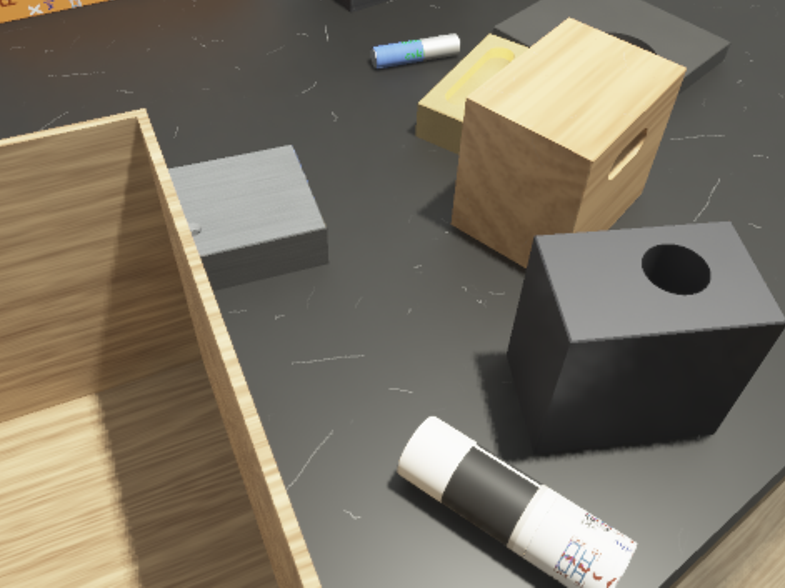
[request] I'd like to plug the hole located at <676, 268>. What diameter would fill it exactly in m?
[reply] Approx. 0.020 m.
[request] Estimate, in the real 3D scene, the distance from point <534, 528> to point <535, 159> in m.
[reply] Approx. 0.124 m.
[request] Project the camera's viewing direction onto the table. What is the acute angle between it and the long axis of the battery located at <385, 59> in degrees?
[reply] Approx. 69 degrees.
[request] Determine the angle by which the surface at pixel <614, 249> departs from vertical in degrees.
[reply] Approx. 90 degrees.
